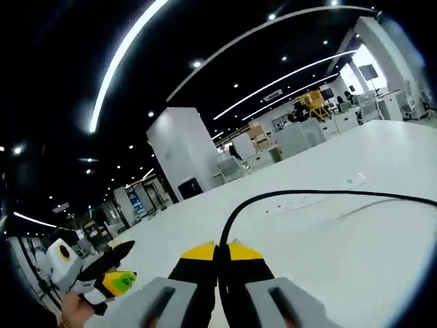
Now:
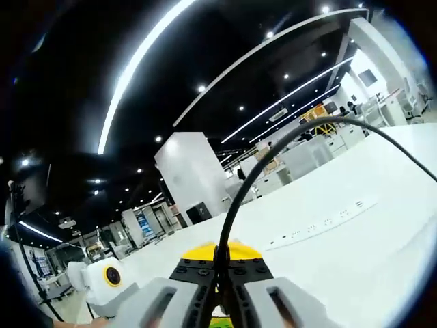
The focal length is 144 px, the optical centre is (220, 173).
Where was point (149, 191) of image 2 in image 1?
[141, 168]
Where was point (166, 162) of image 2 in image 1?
[158, 138]
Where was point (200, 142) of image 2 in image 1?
[192, 118]
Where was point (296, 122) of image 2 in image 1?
[291, 104]
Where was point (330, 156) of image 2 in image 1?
[322, 139]
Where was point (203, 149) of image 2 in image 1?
[195, 125]
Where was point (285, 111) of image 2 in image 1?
[280, 92]
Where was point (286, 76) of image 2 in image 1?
[284, 58]
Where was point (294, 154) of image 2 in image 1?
[287, 134]
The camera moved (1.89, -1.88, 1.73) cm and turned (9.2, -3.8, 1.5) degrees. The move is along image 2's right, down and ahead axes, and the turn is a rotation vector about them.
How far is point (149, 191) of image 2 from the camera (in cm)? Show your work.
In image 1: (141, 168)
Lens distortion: too large to triangulate
Depth: about 488.7 cm
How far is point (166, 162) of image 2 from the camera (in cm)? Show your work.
In image 1: (158, 138)
Lens distortion: too large to triangulate
Depth: about 333.9 cm
